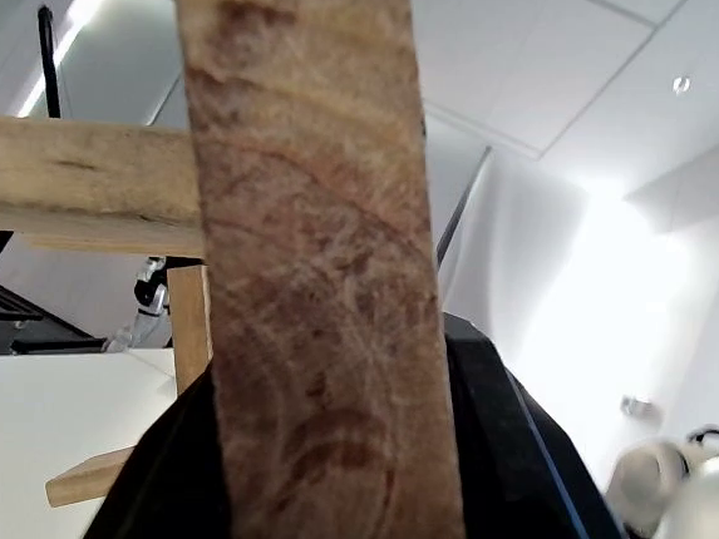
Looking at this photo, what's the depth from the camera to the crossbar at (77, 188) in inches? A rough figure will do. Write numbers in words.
Three inches.
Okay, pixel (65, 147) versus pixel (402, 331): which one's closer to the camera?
Pixel (402, 331).
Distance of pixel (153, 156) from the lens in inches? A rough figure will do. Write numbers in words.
Three inches.
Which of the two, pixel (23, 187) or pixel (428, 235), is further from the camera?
Pixel (23, 187).
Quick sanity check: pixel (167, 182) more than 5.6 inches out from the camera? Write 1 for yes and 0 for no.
0
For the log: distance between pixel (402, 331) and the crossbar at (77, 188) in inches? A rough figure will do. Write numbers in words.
Three inches.
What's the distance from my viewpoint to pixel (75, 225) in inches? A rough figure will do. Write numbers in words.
Three inches.
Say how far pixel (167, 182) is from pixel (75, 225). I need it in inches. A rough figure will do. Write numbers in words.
One inch.
